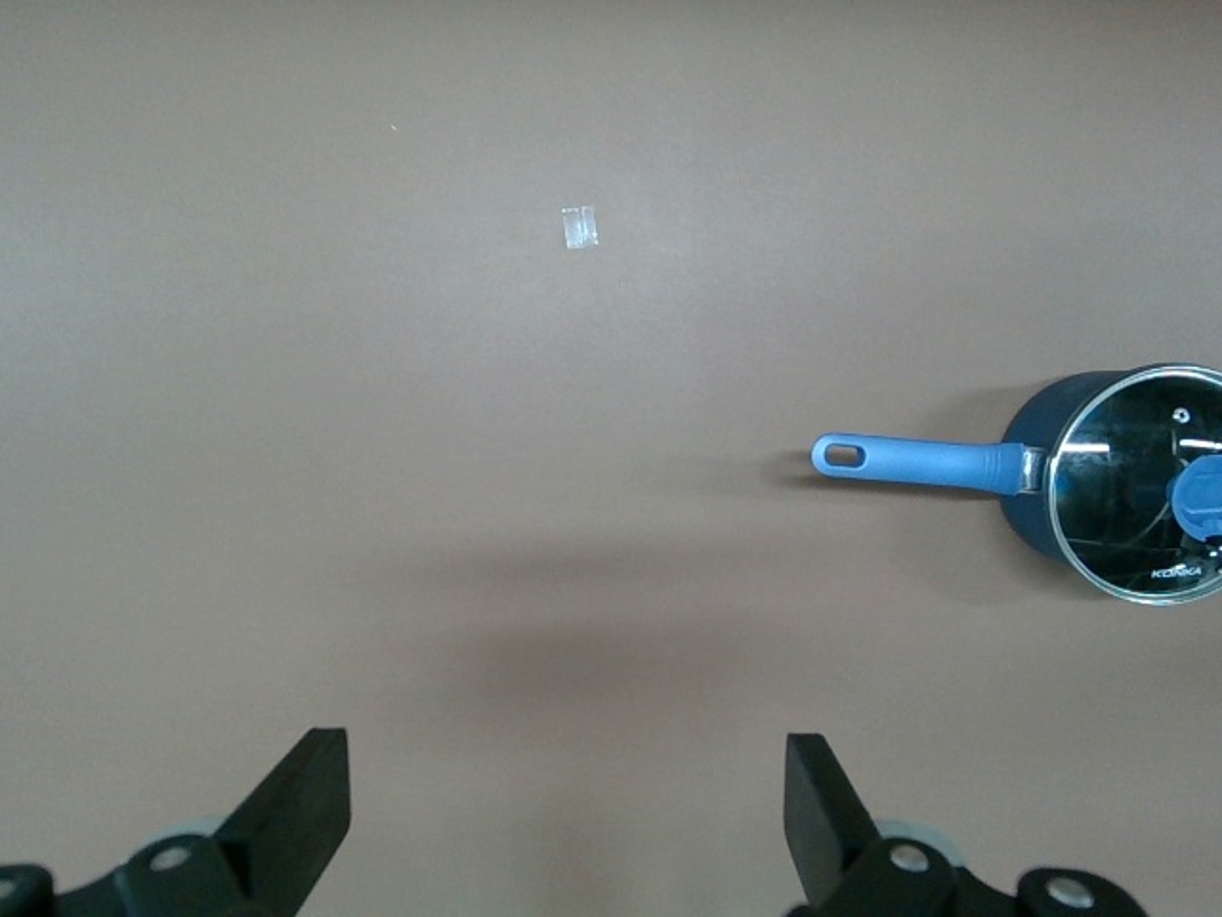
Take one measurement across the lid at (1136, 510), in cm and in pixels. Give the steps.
True span ~ 16.3 cm
Opposite edges: (1136, 373), (1136, 598)
Span in pixels = 598 - 373 = 225 px
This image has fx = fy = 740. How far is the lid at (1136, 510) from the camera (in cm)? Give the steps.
Depth = focal length * true span / span in pixels = 740 * 16.3 / 225 = 53.6 cm
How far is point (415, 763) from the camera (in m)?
0.628
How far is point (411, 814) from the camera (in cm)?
63.4
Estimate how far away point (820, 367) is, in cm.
58.7
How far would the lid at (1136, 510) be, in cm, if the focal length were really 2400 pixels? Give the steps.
Depth = focal length * true span / span in pixels = 2400 * 16.3 / 225 = 173.9 cm
